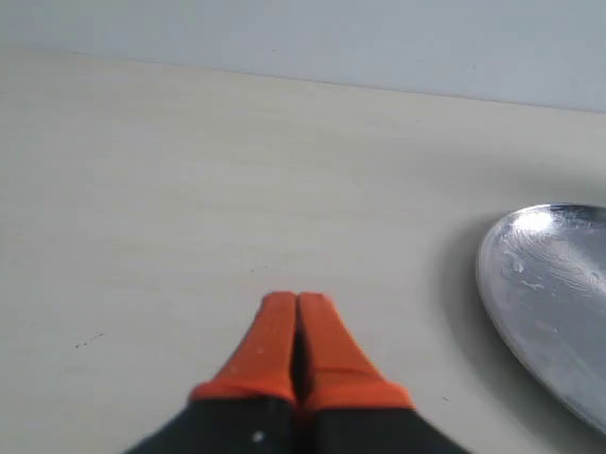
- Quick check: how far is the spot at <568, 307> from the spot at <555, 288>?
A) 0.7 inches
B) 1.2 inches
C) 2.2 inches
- A) 0.7 inches
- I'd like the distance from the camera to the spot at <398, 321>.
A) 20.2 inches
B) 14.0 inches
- B) 14.0 inches
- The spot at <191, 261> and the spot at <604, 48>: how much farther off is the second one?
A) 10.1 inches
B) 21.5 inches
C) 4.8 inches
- A) 10.1 inches
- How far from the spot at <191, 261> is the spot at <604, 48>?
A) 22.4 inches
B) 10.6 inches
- A) 22.4 inches
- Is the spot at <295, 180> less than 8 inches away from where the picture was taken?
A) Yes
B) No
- B) No
